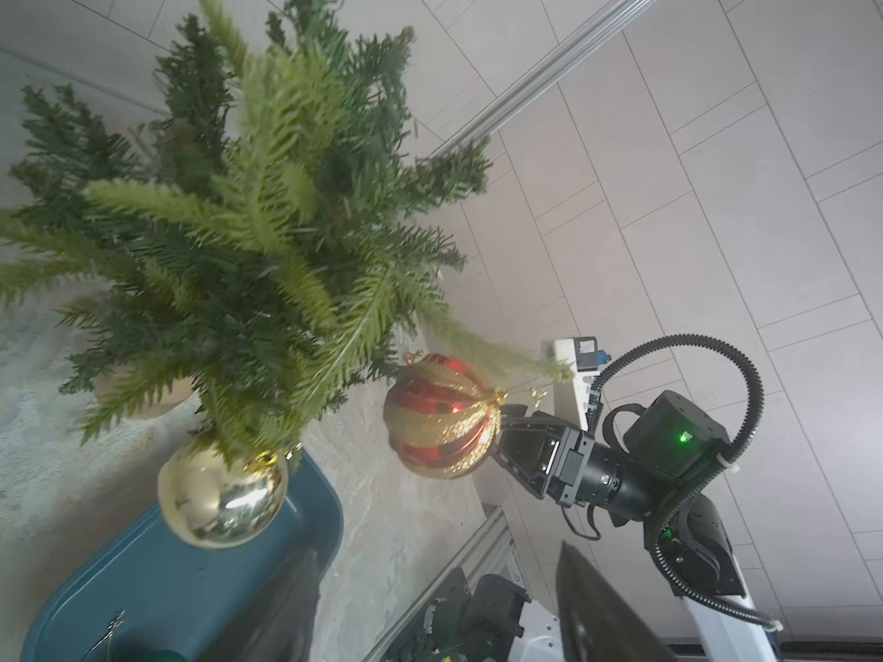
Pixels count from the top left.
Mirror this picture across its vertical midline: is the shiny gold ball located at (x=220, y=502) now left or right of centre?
right
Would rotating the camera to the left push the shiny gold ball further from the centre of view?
no
